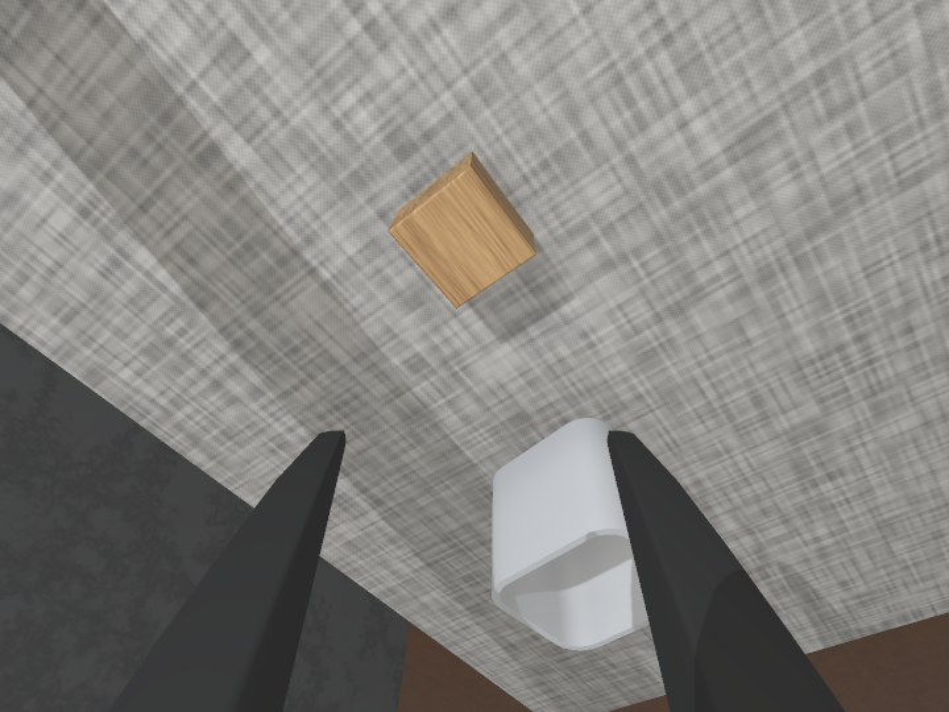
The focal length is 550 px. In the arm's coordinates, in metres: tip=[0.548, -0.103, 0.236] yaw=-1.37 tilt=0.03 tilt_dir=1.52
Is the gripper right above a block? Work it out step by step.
Block: pixel (463, 232)
Spot straight below the gripper: (486, 227)
Gap right in the picture ≈ -0.011 m
Gap up in the picture ≈ -0.003 m
Picture right, in the arm's axes = (cos(yaw), sin(yaw)) = (cos(-1.37), sin(-1.37)) = (0.199, -0.980)
Picture up, in the arm's axes = (-sin(yaw), cos(yaw)) = (0.980, 0.199)
Move = gap right × picture right + gap up × picture up = -0.011 × (0.199, -0.980) + (-0.003) × (0.980, 0.199) = (-0.005, 0.010) m
Target = tip + move = (0.548, -0.103) + (-0.005, 0.010) = (0.543, -0.093) m
Distance to move = √((-0.005)² + 0.010²) = 0.011 m
Lined up (within 0.02 m)? 0.011 < 0.02, so yes
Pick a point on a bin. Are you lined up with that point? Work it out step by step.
Bin: pixel (554, 520)
Spot straight below the gripper: (486, 227)
Gap right in the picture ≈ 0.040 m
Gap up in the picture ≈ -0.154 m
Picture right, in the arm's axes = (cos(yaw), sin(yaw)) = (cos(-1.37), sin(-1.37)) = (0.199, -0.980)
Picture up, in the arm's axes = (-sin(yaw), cos(yaw)) = (0.980, 0.199)
Move = gap right × picture right + gap up × picture up = 0.040 × (0.199, -0.980) + (-0.154) × (0.980, 0.199) = (-0.143, -0.070) m
Target = tip + move = (0.548, -0.103) + (-0.143, -0.070) = (0.405, -0.173) m
Distance to move = √((-0.143)² + (-0.070)²) = 0.159 m
Lined up (within 0.02 m)? 0.159 ≥ 0.02, so no
